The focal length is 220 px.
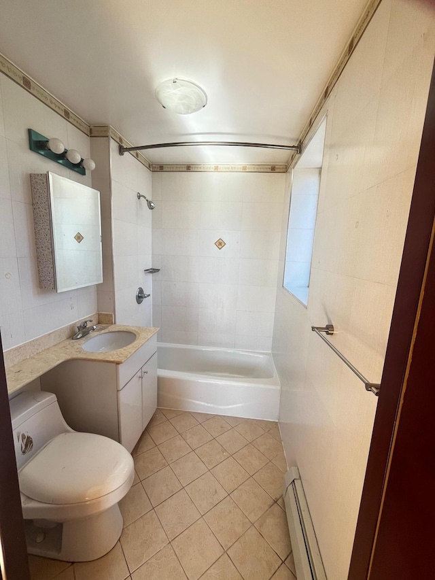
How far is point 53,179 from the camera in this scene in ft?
4.36

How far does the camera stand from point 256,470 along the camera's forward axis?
159 cm

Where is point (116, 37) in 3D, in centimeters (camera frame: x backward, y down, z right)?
(-100, -113, -45)

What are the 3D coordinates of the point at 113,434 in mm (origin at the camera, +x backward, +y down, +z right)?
(-1473, 959, -691)

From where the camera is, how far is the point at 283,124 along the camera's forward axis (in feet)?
5.37

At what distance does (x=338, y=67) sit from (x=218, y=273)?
1935 millimetres

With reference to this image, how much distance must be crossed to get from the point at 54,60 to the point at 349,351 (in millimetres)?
1938

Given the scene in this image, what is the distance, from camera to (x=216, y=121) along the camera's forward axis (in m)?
1.63

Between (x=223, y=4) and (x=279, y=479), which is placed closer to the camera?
(x=223, y=4)

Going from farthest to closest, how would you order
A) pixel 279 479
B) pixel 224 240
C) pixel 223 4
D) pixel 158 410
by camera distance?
pixel 224 240 > pixel 158 410 > pixel 279 479 > pixel 223 4

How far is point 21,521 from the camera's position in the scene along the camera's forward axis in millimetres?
592

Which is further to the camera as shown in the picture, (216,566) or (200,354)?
(200,354)

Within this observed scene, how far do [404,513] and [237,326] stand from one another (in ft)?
7.66

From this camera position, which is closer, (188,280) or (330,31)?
(330,31)

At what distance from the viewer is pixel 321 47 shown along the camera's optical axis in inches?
39.5

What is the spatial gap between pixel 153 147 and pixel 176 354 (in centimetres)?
224

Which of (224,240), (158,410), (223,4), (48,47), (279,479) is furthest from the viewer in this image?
(224,240)

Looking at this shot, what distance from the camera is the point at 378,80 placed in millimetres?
722

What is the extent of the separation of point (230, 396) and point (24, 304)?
175 centimetres

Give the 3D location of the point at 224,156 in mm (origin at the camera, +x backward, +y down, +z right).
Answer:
(-2246, -1353, 72)

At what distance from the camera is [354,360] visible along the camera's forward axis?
76 cm

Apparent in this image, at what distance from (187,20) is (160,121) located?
2.73 ft

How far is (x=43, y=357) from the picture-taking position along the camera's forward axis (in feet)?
4.48
